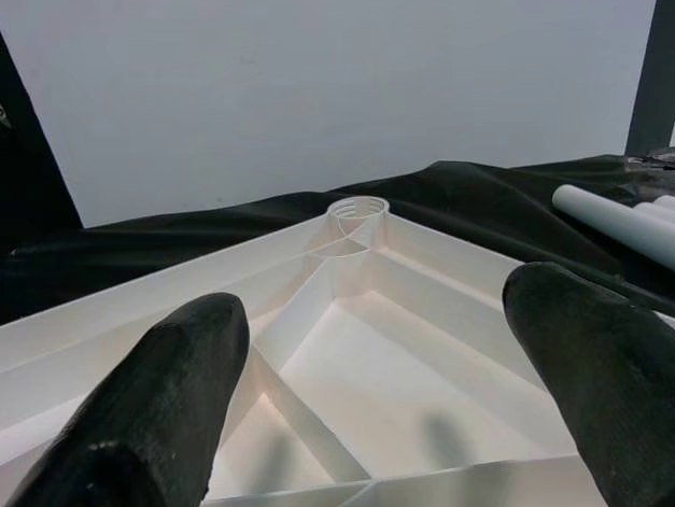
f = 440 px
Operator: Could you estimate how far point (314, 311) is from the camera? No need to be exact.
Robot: approx. 305 millimeters
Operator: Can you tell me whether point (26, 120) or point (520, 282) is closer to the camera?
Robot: point (520, 282)
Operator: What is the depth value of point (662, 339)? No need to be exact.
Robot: approx. 65 millimeters
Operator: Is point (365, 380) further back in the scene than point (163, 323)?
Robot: yes
